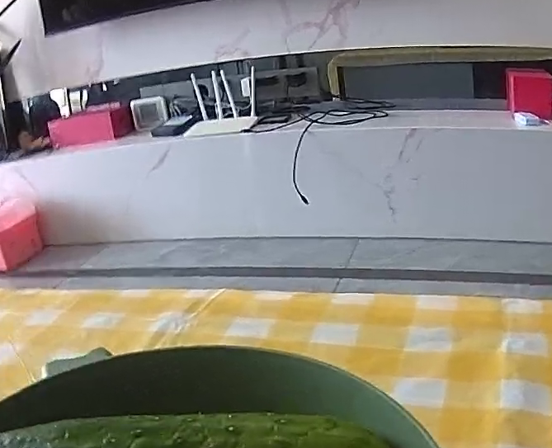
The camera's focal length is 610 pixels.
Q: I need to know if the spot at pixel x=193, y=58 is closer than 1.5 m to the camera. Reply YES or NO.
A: NO
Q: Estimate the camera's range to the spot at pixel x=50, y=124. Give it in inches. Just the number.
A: 80.0
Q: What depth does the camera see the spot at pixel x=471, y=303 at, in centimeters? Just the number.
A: 42.7
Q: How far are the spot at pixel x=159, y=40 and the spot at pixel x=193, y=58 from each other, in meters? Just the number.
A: 0.132
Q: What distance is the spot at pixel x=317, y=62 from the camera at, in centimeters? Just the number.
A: 182.6
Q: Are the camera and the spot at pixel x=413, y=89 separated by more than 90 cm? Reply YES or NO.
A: YES
